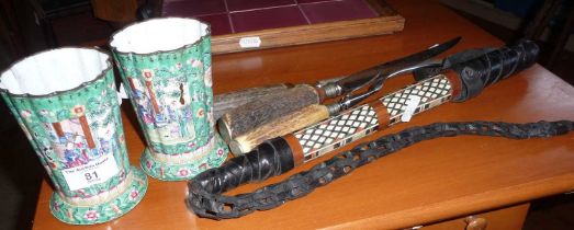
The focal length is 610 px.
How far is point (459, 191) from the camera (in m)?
0.513
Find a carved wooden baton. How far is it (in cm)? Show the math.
Position in the image: (364, 119)
Edge pixels: (190, 188), (536, 50)
Apparent size = √((536 − 190)² + (188 − 50)²) = 373 px
Real size ≈ 33.9 cm
Distance = focal length × real size ÷ apparent size = 610 × 33.9 ÷ 373 = 55.4 cm
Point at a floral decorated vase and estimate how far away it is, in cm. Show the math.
Position in the image: (171, 94)
Edge pixels: (155, 19), (189, 179)
Apparent size = √((189 − 155)² + (179 − 19)²) = 164 px
Real size ≈ 13.1 cm
Distance = focal length × real size ÷ apparent size = 610 × 13.1 ÷ 164 = 48.7 cm
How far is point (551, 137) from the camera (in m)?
0.571
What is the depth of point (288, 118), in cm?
54.8
